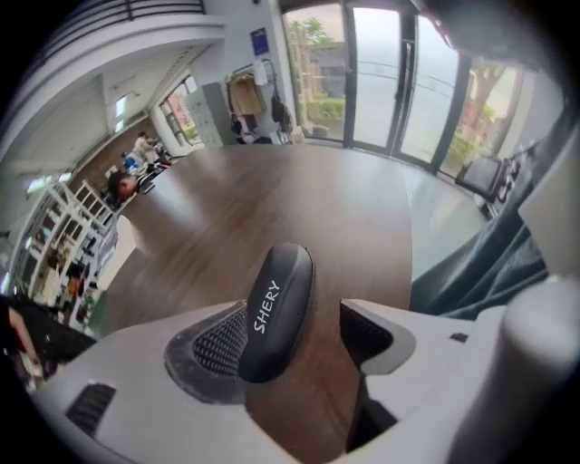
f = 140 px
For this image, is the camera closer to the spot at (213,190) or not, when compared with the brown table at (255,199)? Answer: No.
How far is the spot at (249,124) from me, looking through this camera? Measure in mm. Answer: Maybe 2075 millimeters.
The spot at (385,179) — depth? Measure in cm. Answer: 31.6 centimeters or so.
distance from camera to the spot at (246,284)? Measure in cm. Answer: About 19.1 centimeters from the camera.
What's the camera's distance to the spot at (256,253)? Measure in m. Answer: Estimated at 0.222 meters.
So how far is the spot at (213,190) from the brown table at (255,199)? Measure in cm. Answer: About 15.9 centimeters.
